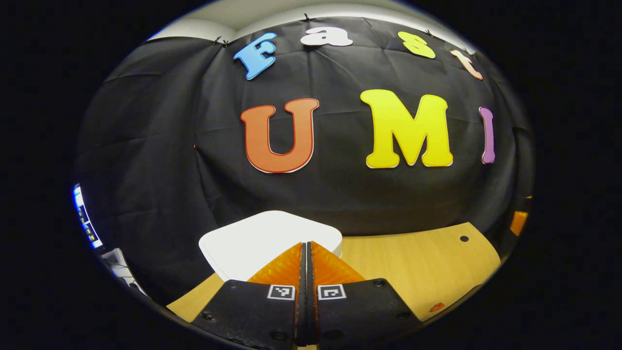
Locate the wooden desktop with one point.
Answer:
[427,262]

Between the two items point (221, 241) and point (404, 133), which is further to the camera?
point (404, 133)

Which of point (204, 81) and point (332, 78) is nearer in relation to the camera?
point (332, 78)

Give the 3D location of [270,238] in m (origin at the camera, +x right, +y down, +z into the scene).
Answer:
(-0.060, 0.103, 0.212)

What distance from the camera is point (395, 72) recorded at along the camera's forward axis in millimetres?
370

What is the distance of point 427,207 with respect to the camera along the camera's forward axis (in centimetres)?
43.9

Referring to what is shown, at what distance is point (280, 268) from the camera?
0.097 metres

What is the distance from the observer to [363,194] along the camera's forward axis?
468 mm

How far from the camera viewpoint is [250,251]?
0.180m

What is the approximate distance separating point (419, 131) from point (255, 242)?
0.542 m

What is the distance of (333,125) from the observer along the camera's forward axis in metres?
0.448

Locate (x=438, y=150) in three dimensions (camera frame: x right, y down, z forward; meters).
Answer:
(0.428, -0.105, 0.378)

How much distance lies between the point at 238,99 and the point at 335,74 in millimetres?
393

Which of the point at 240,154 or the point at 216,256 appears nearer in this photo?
the point at 216,256

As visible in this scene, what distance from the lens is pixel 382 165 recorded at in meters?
0.431

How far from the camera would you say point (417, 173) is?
0.413 m

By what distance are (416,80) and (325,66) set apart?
1.143 ft

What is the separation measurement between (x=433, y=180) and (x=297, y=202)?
48.6cm
